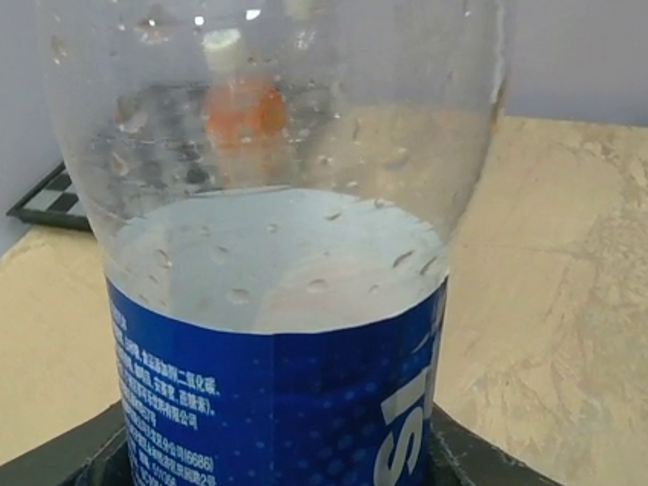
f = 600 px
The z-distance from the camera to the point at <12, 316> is 0.588 m.
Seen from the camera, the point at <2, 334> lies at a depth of 0.569 m.
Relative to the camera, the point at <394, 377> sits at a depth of 0.078 m.
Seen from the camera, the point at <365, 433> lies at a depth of 0.077 m.
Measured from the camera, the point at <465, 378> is 0.449 m away.
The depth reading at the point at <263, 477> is 0.074 m.
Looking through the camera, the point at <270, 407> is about 0.071 m away.
